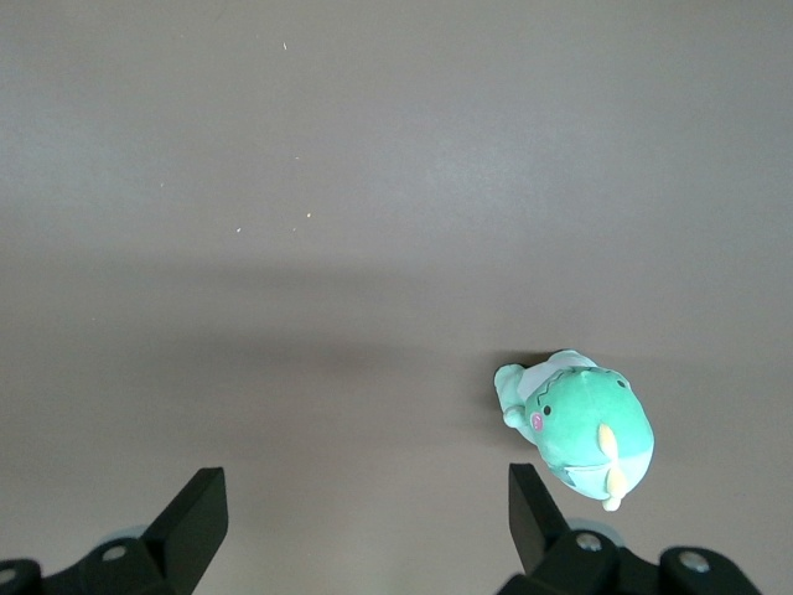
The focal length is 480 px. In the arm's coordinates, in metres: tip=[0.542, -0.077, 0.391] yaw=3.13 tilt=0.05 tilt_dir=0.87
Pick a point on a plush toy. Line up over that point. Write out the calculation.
Plush toy: at (574, 408)
Where the gripper would land: (397, 298)
Error right in the picture ≈ 0.150 m
Error up in the picture ≈ -0.068 m
Picture right, in the arm's axes = (cos(yaw), sin(yaw)) = (cos(3.13), sin(3.13)) = (-1.000, 0.012)
Picture up, in the arm's axes = (-sin(yaw), cos(yaw)) = (-0.012, -1.000)
Move = error right × picture right + error up × picture up = 0.150 × (-1.000, 0.012) + (-0.068) × (-0.012, -1.000) = (-0.149, 0.070) m
Goal = tip + move = (0.542, -0.077) + (-0.149, 0.070) = (0.393, -0.007) m
Length of the move = √((-0.149)² + 0.070²) = 0.165 m
Lined up before the move (within 0.02 m)? 0.165 ≥ 0.02, so no
